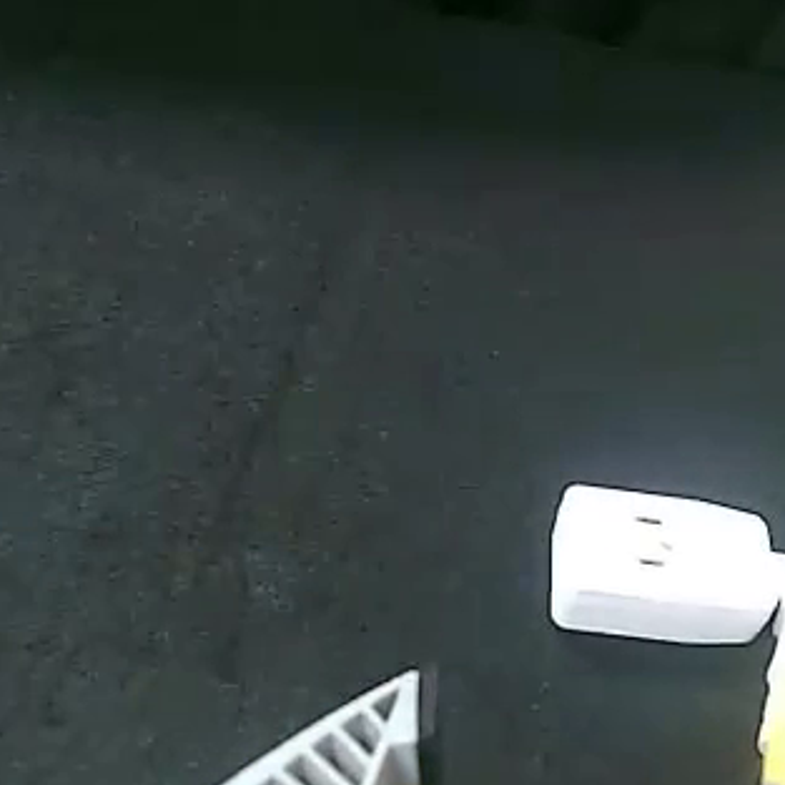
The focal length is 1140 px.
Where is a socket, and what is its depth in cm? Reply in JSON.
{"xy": [660, 570], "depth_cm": 25.1}
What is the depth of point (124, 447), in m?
0.28
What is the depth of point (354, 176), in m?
0.35
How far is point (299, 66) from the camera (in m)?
0.38
